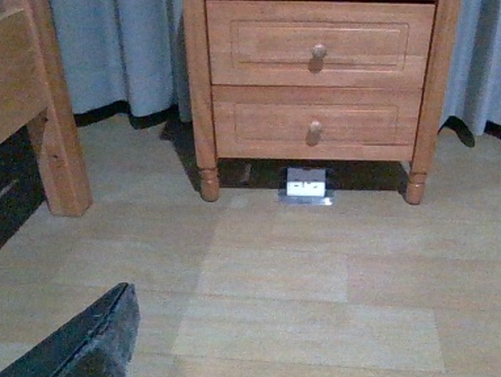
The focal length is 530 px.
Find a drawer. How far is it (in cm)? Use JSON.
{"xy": [266, 44], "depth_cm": 89.9}
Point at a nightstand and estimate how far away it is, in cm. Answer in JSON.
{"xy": [319, 30], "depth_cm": 88.6}
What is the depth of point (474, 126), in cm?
129.8
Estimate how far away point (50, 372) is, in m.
0.074
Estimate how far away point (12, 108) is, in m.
0.786
